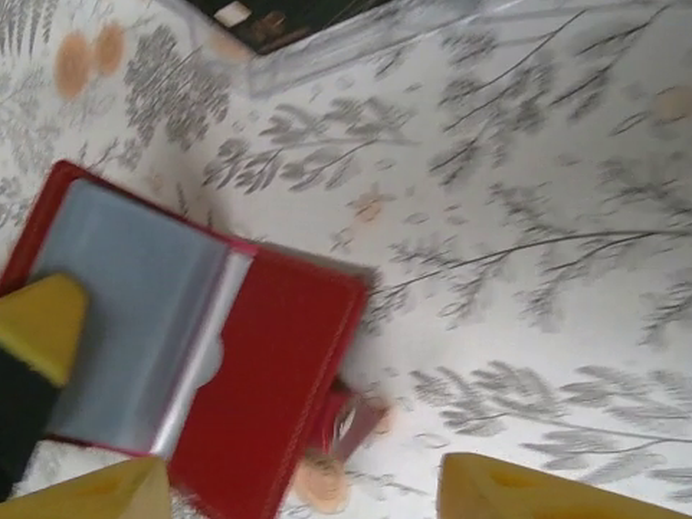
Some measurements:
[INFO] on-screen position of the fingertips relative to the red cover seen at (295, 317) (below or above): Below.
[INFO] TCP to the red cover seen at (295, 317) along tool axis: 11 cm.
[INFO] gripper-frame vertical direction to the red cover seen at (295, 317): Down.
